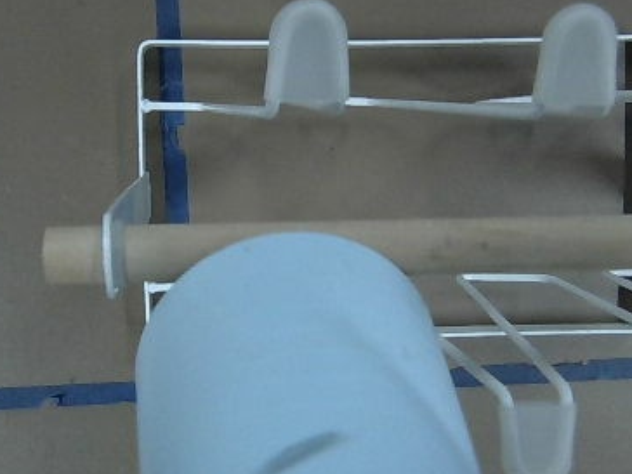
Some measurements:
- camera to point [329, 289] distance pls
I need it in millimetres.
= 180
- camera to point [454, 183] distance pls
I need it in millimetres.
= 369
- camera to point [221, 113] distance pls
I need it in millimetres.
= 349
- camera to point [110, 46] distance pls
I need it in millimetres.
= 340
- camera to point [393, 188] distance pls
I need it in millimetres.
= 365
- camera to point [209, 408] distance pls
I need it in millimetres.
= 159
